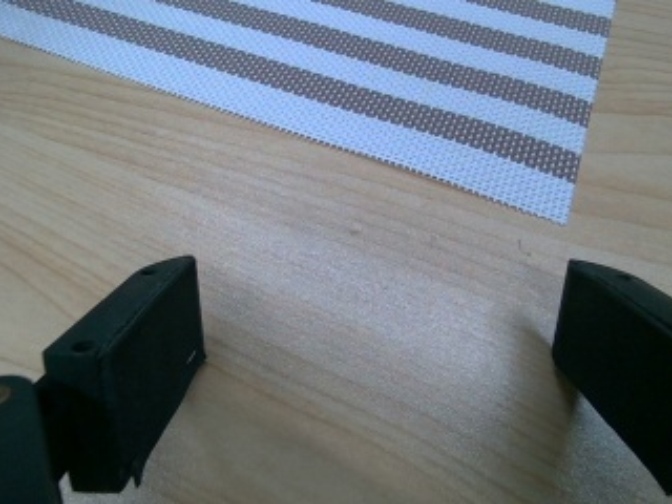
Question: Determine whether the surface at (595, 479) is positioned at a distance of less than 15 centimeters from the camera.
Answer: yes

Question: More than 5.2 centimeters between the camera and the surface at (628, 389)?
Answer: yes

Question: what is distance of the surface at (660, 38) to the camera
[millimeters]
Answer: 157 millimeters

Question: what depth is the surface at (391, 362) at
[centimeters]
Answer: 10.5 centimeters

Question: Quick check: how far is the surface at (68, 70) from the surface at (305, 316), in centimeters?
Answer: 11.8 centimeters

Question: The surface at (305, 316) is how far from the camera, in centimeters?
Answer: 11.0 centimeters

